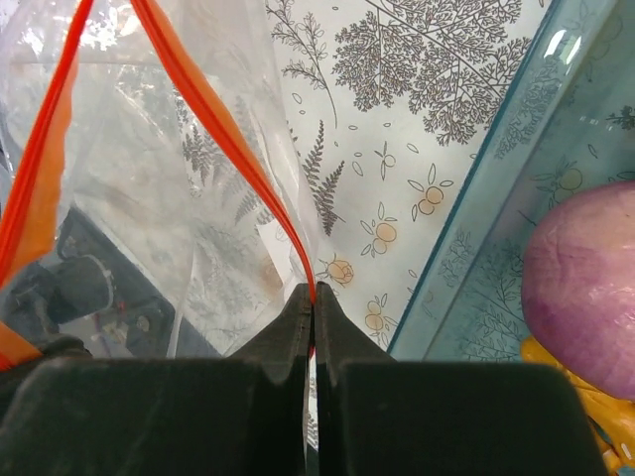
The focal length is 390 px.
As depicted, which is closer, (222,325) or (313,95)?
(313,95)

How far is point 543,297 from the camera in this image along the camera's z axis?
0.445 feet

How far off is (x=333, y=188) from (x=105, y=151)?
9.52 inches

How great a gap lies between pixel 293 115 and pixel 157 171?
0.500ft

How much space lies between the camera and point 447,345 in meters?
0.23

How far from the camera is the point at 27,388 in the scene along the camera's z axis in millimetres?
32

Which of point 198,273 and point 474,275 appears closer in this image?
point 474,275

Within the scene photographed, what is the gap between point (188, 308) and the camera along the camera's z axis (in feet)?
1.21

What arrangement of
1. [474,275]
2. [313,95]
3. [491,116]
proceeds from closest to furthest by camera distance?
[491,116], [474,275], [313,95]

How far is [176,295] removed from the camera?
1.211 ft

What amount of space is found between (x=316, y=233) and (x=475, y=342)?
116 mm

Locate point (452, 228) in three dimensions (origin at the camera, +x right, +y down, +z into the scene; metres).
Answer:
(0.072, -0.007, 0.207)

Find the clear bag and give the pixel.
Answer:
[129, 178]

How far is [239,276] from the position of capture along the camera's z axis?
0.32 m

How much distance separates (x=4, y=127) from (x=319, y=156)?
0.50 m

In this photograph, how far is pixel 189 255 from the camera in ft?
1.13

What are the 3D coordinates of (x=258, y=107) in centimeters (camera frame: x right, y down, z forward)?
(-3.9, -8.9, 25.6)

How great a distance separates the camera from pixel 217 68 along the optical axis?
0.866 feet
